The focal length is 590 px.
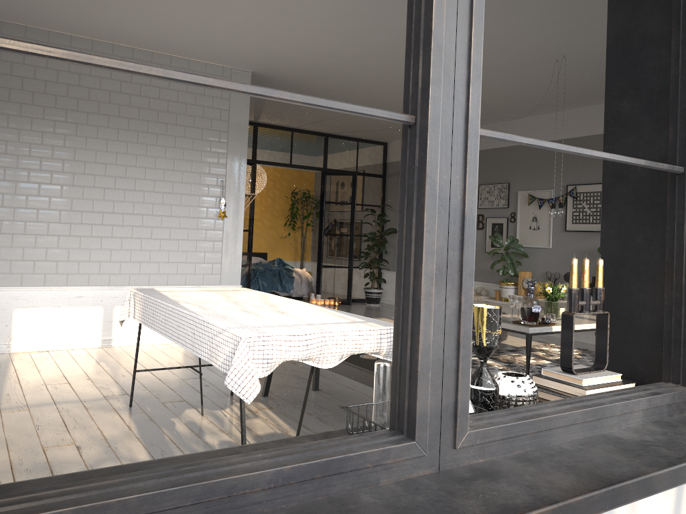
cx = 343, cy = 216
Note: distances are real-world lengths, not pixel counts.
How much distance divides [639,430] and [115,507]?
110 cm

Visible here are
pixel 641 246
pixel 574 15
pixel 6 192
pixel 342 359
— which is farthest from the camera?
pixel 6 192

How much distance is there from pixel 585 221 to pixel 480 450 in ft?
23.1

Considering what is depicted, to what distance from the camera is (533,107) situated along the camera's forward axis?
778 centimetres

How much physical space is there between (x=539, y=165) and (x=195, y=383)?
5.65 meters

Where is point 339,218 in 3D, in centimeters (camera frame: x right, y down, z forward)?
(-5, 3, 1033)

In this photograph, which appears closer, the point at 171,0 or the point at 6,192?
the point at 171,0

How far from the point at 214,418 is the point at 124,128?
335 cm

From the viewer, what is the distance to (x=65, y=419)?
359cm

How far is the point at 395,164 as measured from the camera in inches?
431

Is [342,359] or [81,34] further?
[81,34]

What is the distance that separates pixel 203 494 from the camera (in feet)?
2.57

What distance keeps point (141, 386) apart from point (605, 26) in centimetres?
463

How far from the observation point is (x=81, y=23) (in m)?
5.32

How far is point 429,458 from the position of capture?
3.29 ft

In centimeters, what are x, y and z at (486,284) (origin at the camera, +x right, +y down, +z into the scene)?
(214, 101, 888)

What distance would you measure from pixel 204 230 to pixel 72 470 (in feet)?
12.0

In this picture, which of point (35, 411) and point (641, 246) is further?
point (35, 411)

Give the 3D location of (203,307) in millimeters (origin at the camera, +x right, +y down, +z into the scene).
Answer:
(-729, 478, 3109)

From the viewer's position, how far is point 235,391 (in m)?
2.28

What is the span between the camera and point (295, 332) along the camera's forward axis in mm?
2449

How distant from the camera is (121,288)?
589 centimetres

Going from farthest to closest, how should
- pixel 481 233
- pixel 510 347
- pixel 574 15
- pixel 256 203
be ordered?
pixel 256 203
pixel 481 233
pixel 510 347
pixel 574 15
